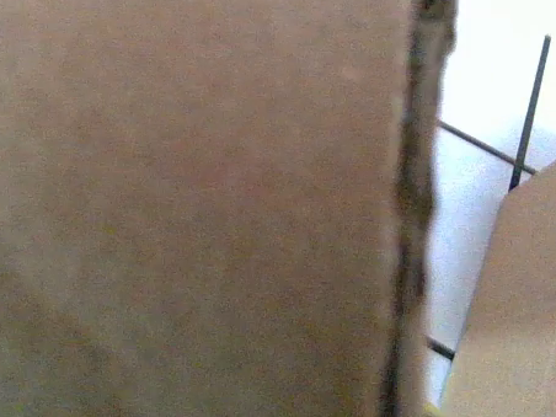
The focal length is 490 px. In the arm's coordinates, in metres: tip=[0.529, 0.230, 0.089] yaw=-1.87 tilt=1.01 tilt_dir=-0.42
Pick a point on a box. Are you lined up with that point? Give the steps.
Box: pixel (525, 391)
Spot straight below the gripper: (182, 403)
Gap right in the image ≈ 0.089 m
Gap up in the image ≈ -0.001 m
Image right, in the arm's axes = (cos(yaw), sin(yaw)) = (cos(-1.87), sin(-1.87)) = (-0.295, -0.956)
Image up, in the arm's axes = (-sin(yaw), cos(yaw)) = (0.956, -0.295)
Move = gap right × image right + gap up × image up = 0.089 × (-0.295, -0.956) + (-0.001) × (0.956, -0.295) = (-0.027, -0.085) m
Goal = tip + move = (0.529, 0.230) + (-0.027, -0.085) = (0.502, 0.145) m
Length of the move = √((-0.027)² + (-0.085)²) = 0.089 m
Lined up (within 0.02 m)? 0.089 ≥ 0.02, so no
